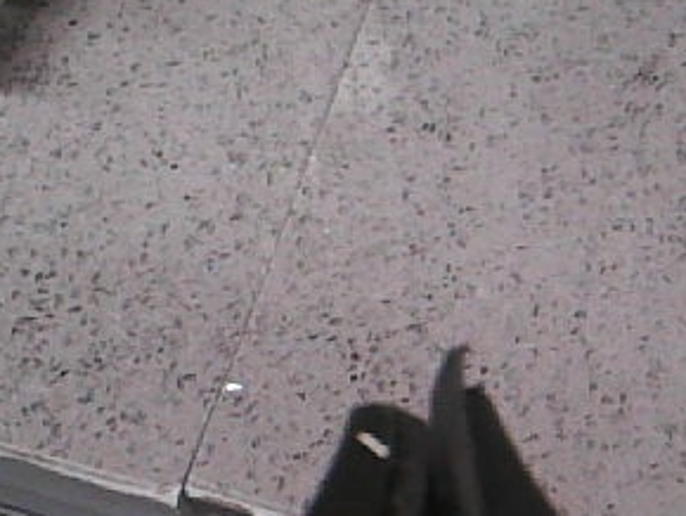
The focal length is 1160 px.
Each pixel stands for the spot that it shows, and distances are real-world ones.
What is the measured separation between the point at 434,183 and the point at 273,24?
7.0cm

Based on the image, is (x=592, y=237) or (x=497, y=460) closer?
(x=497, y=460)

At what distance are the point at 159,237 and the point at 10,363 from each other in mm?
48

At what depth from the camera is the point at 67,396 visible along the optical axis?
0.29 meters

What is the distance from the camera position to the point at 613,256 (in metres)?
0.30

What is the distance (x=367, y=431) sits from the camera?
0.354ft

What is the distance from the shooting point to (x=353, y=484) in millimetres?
96

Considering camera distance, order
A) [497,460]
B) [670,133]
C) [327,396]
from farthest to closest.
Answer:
[670,133] → [327,396] → [497,460]

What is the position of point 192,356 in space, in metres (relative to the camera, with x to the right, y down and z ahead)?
(-0.037, 0.024, 0.293)

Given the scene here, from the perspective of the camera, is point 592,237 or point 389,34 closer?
point 592,237

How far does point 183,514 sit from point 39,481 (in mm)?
39

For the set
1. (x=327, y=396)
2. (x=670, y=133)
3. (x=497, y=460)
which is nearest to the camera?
(x=497, y=460)

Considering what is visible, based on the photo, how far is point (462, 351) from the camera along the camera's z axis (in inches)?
11.01

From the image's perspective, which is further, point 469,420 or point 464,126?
point 464,126

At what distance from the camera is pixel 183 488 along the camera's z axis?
0.28m

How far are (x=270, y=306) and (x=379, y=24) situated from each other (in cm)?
9.2

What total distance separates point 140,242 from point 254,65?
2.44 inches

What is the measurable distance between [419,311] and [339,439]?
0.124 feet

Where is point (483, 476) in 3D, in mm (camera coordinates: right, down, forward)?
(12, 18, 96)

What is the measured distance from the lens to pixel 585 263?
0.975 ft

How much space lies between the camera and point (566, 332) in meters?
0.29

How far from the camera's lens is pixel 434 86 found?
324mm

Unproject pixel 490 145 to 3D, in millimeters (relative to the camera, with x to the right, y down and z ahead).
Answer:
(40, -31, 314)
